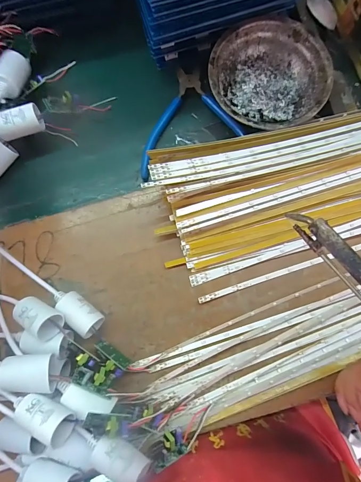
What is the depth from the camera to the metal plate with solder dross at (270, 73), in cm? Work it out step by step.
Opposite edges: (208, 73), (333, 73)
True size across the view ≈ 13.8 cm
Size in pixels = 333 − 208 = 125 px
Focal length ≈ 300 px
Distance = focal length × true size ÷ size in pixels = 300 × 13.8 ÷ 125 = 33.1 cm
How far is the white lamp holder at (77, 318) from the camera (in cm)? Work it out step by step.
Opposite edges: (57, 295), (97, 330)
True size across the view ≈ 5.4 cm
Size in pixels = √((97 − 57)² + (330 − 295)²) = 53 px
Distance = focal length × true size ÷ size in pixels = 300 × 5.4 ÷ 53 = 30.6 cm
